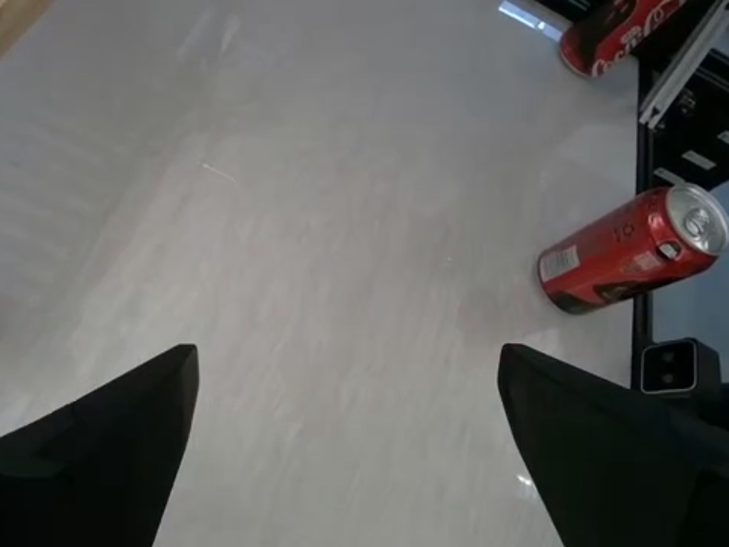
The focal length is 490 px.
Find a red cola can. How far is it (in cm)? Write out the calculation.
Pixel: (661, 237)
Endpoints: (619, 208), (648, 289)
Size in the image = sqrt((648 - 619)^2 + (289 - 208)^2) = 86 px
True size: about 6.2 cm
Depth = focal length * true size / size in the image = 490 * 6.2 / 86 = 35.3 cm
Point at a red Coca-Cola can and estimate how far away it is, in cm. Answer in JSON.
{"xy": [603, 37], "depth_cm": 51.0}
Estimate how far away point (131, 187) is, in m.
0.351
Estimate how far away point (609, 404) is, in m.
0.074
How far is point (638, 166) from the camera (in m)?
0.528
